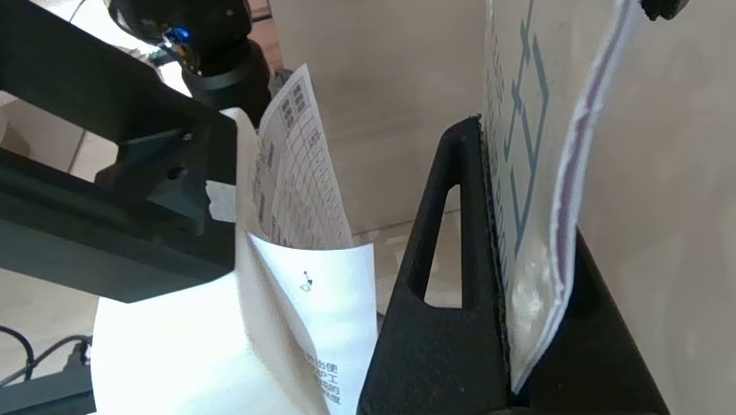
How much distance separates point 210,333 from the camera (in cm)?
23.0

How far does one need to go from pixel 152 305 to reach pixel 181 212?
0.037m

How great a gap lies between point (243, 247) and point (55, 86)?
10.2cm

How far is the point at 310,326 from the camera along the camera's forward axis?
26.1 centimetres

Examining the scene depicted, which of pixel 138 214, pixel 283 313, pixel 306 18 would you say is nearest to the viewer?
pixel 138 214

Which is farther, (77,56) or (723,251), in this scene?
(723,251)

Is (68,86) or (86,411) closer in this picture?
(68,86)

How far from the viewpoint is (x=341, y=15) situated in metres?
0.848

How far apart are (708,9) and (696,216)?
0.183 meters

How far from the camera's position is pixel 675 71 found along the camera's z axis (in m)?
0.439

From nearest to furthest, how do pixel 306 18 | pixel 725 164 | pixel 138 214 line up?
pixel 138 214
pixel 725 164
pixel 306 18

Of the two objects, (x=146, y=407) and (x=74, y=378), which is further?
(x=74, y=378)

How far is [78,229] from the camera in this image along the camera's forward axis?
0.199 meters

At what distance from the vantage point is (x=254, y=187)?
283 mm

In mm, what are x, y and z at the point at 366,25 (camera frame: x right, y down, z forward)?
(-5, -281, 865)

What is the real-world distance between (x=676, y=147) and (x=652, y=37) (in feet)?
0.319

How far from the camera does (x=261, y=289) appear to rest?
0.252m

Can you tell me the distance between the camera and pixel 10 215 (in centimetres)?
18.9

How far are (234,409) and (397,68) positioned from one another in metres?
0.749

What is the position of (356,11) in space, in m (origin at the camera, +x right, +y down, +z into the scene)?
(-0.019, -0.295, 0.848)

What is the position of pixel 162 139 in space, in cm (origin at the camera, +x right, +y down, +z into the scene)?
(-9.4, -3.2, 27.1)

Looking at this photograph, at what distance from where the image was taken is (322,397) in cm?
29.3

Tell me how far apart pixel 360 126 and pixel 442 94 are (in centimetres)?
15.4
